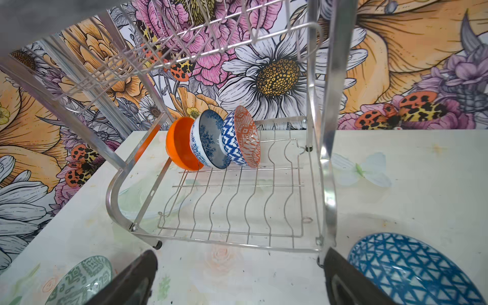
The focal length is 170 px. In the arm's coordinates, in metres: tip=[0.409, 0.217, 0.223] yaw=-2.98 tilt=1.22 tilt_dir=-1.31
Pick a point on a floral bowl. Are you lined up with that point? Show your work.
Floral bowl: at (206, 131)
Where the gripper would land, going straight down: (275, 302)
Offset right in the image ≈ -0.107 m
Offset up in the image ≈ 0.289 m
Image right, in the arm's axes = (cos(yaw), sin(yaw)) = (cos(-2.98), sin(-2.98)) = (-0.987, -0.161)
Image up, in the arm's axes = (-sin(yaw), cos(yaw)) = (0.161, -0.987)
Move = offset right * image right + offset up * image up = -0.107 * (-0.987, -0.161) + 0.289 * (0.161, -0.987) = (0.152, -0.268) m
Target = tip + move = (0.409, 0.217) + (0.152, -0.268) = (0.561, -0.051) m
Distance to move = sqrt(0.152^2 + (-0.268)^2) = 0.308 m
Lined up (within 0.02 m)? 0.308 >= 0.02, so no
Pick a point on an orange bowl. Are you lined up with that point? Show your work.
Orange bowl: at (178, 150)
Where the gripper would land, going straight down: (275, 302)
Offset right in the image ≈ -0.144 m
Offset up in the image ≈ 0.216 m
Image right, in the arm's axes = (cos(yaw), sin(yaw)) = (cos(-2.98), sin(-2.98)) = (-0.987, -0.161)
Image up, in the arm's axes = (-sin(yaw), cos(yaw)) = (0.161, -0.987)
Move = offset right * image right + offset up * image up = -0.144 * (-0.987, -0.161) + 0.216 * (0.161, -0.987) = (0.177, -0.190) m
Target = tip + move = (0.409, 0.217) + (0.177, -0.190) = (0.586, 0.027) m
Distance to move = sqrt(0.177^2 + (-0.190)^2) = 0.260 m
Lined up (within 0.02 m)? 0.260 >= 0.02, so no
